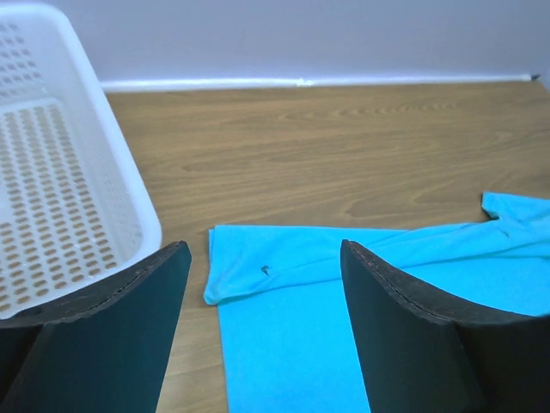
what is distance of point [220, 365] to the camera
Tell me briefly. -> In camera coordinates, point [220, 365] has a depth of 0.322 meters.
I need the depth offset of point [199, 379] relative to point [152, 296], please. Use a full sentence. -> Along the optical axis, point [199, 379] is offset behind point [152, 296] by 0.206 meters.
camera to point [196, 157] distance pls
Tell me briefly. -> The distance from the camera to point [196, 157] is 0.437 meters.
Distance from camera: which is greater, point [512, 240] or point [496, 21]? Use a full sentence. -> In terms of distance to the camera, between point [512, 240] and point [496, 21] the larger belongs to point [496, 21].
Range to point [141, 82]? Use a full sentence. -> From the look of it, point [141, 82] is 0.486 meters from the camera.
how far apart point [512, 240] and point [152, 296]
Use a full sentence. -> Measured in 3D, the distance from point [512, 240] to point [152, 296] is 0.479 meters.
